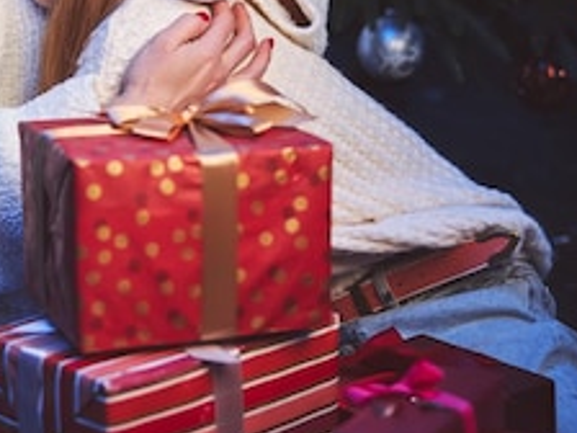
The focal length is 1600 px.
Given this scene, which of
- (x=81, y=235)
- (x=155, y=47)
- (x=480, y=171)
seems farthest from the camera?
(x=480, y=171)

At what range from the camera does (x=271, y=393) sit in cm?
117

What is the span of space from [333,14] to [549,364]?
1.48 m

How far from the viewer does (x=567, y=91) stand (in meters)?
2.95

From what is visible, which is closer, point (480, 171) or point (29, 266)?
point (29, 266)

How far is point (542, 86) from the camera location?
2932 millimetres

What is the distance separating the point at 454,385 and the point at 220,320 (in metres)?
0.17

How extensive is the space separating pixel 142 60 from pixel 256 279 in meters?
0.24

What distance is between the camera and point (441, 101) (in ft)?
12.2

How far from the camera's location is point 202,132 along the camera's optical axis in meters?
1.13

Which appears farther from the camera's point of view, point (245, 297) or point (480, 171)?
point (480, 171)

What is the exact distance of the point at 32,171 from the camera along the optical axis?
115cm

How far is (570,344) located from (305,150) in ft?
1.38

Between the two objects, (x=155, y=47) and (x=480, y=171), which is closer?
(x=155, y=47)

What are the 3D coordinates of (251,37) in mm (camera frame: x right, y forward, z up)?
(-31, 1316, 147)

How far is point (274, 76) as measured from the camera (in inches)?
56.1

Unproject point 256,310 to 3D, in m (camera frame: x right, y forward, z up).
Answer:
(-0.02, 1.13, -0.07)

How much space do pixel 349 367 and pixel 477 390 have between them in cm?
20

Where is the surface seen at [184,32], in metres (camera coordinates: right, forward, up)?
(-0.08, 1.27, 0.15)

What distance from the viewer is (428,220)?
143cm

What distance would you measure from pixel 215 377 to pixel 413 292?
14.3 inches

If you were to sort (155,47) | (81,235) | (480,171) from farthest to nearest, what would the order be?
(480,171) > (155,47) > (81,235)

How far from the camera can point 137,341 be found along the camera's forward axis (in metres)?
1.11
